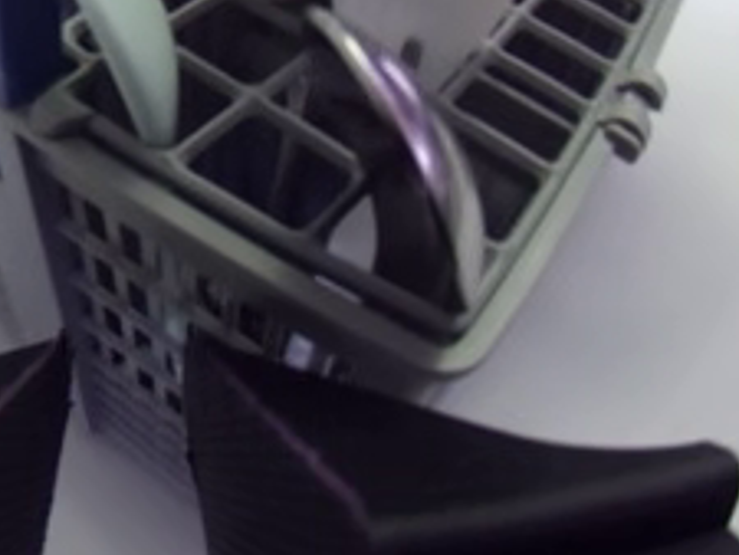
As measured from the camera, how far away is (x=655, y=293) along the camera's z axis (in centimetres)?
25.1

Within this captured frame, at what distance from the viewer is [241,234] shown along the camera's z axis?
0.09 meters

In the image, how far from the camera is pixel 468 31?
11.3cm

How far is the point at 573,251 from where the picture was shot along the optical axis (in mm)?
255

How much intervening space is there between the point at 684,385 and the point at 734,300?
0.05m

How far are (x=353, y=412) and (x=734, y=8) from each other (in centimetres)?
41.8

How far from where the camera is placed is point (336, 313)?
0.283ft

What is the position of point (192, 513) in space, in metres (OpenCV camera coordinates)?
(-0.041, 0.061, 0.179)

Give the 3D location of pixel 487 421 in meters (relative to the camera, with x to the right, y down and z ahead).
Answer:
(0.035, 0.041, 0.211)

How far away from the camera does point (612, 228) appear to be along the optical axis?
0.26 metres

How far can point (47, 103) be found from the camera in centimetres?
9.5

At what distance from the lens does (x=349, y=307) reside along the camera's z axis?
0.09 meters

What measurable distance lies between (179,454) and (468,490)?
12.0 centimetres

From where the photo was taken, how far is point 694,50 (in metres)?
0.35

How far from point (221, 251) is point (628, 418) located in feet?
0.57

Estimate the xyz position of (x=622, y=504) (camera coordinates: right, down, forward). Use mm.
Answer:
(17, 15, 46)
